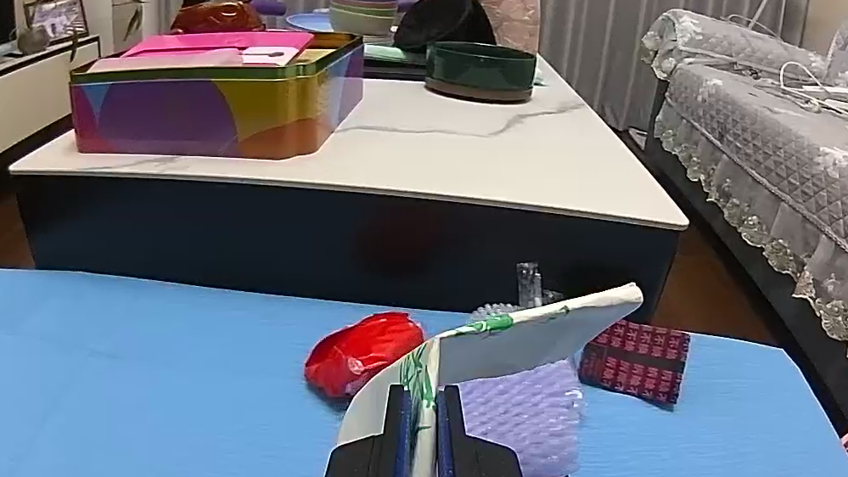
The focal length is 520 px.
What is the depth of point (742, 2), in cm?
175.6
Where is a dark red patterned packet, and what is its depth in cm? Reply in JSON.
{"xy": [636, 362], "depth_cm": 34.1}
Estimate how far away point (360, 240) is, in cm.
37.5
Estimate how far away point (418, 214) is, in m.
0.361
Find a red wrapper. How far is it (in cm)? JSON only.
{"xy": [362, 350], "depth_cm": 30.3}
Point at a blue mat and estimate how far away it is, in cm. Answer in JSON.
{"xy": [87, 439], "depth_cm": 26.0}
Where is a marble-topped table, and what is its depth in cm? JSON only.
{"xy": [426, 142], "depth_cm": 44.9}
